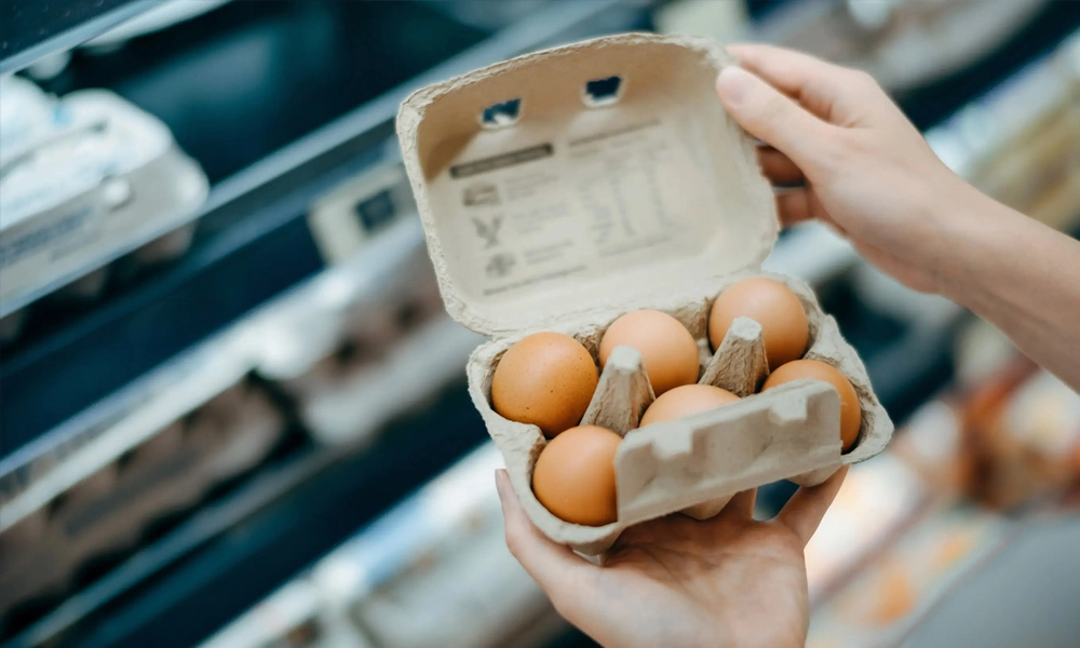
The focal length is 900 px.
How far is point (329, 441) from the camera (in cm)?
47.3
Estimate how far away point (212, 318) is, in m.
0.432
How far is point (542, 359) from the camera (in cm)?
36.2
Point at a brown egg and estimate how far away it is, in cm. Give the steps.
Position in the image: (544, 382)
Opposite edges: (491, 400), (595, 365)
Size in pixels = √((595 − 491)² + (400 − 365)²) = 110 px
True size ≈ 4.4 cm
Distance from the camera = focal length × true size / size in pixels = 900 × 4.4 / 110 = 36.0 cm
